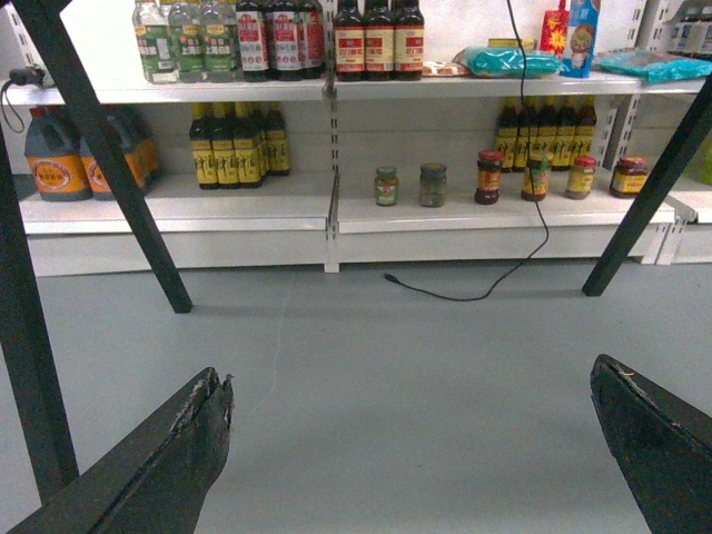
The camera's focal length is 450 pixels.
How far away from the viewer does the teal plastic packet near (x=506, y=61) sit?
1035 millimeters

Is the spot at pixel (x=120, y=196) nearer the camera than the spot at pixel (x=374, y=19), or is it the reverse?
the spot at pixel (x=120, y=196)

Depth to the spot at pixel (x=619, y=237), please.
1016 millimeters

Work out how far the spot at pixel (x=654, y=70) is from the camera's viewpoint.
1038 millimeters

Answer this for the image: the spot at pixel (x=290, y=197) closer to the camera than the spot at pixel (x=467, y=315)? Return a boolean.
false

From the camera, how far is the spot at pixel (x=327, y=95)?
1060 millimeters

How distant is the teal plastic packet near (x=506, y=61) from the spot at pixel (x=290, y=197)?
657 millimeters

